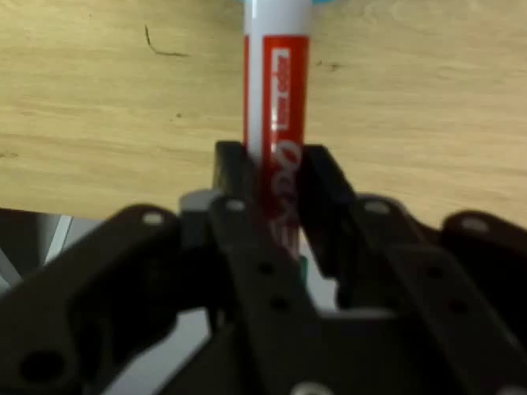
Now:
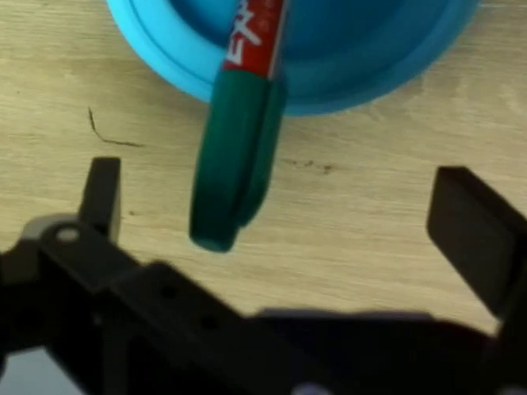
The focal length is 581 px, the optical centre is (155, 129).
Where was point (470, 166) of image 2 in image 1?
[444, 58]
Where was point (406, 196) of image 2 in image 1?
[397, 87]
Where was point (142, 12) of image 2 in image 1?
out of view
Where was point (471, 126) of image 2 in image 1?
[443, 24]
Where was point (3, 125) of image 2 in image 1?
[76, 44]
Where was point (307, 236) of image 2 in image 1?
[320, 128]
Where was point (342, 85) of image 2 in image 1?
out of view
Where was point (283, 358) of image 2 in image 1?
on the gripper
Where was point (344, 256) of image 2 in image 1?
[350, 144]
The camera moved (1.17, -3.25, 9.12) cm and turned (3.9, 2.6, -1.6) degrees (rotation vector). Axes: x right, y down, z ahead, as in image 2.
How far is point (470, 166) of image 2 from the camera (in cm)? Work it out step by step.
Match in image 1: (444, 58)
Lens distortion: small
With the camera's turn undone = (444, 58) rotated by (-3.9, -2.6, 1.6) degrees = (412, 106)
Shift in y = 106 - 166 = -60 px
Pixels from centre = 106 - 129 = -23 px
Depth = (focal length · move down - pixels from centre · move ahead) / shift = (581 · (-3.25) - (-23) · 9.12) / (-60) = (-1888.25 - (-209.76)) / (-60) = -1678.49 / (-60) = 28.0 cm
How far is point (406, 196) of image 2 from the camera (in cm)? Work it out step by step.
Match in image 1: (397, 87)
Lens distortion: small
With the camera's turn undone = (397, 87) rotated by (-3.9, -2.6, 1.6) degrees = (367, 133)
Shift in y = 133 - 196 = -63 px
Pixels from centre = 133 - 129 = 4 px
Depth = (focal length · move down - pixels from centre · move ahead) / shift = (581 · (-3.25) - 4 · 9.12) / (-63) = (-1888.25 - 36.48) / (-63) = -1924.73 / (-63) = 30.6 cm
